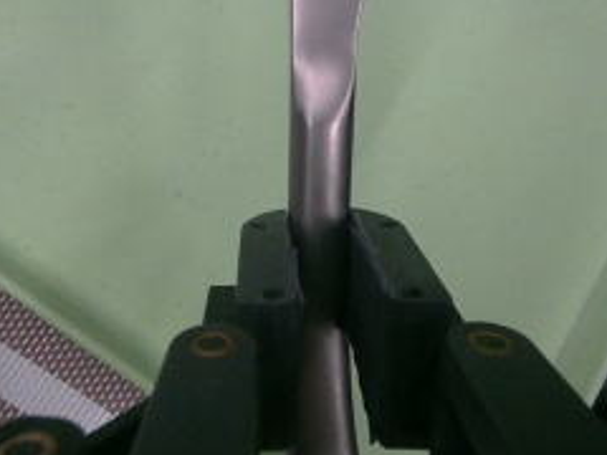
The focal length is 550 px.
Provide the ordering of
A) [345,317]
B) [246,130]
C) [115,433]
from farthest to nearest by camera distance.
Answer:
1. [246,130]
2. [345,317]
3. [115,433]

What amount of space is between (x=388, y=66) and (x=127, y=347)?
0.12 meters

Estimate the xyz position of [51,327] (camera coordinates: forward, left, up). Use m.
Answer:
(0.141, 0.066, -0.026)

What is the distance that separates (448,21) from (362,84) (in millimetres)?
40

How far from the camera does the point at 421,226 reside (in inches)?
6.81

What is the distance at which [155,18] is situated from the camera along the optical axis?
16.1 centimetres

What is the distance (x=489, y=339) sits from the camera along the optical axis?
0.238 feet

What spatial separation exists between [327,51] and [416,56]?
0.319 feet

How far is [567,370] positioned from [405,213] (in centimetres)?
7.1

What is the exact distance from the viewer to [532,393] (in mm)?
62

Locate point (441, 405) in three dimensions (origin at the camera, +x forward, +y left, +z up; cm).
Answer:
(7.4, -1.8, -2.4)

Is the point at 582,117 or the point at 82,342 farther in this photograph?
the point at 582,117

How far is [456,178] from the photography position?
0.18 meters

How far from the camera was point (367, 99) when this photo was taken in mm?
174

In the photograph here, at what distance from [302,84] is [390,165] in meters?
0.08

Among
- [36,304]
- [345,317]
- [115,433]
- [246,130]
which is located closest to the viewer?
[115,433]

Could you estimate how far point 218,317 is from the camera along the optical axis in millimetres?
85

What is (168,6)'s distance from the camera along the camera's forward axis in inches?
6.38

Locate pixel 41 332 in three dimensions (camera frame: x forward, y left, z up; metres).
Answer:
(0.141, 0.069, -0.028)

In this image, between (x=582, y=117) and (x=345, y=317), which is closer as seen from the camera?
(x=345, y=317)

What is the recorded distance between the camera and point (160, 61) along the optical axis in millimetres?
159

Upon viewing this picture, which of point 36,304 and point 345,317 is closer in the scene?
point 345,317
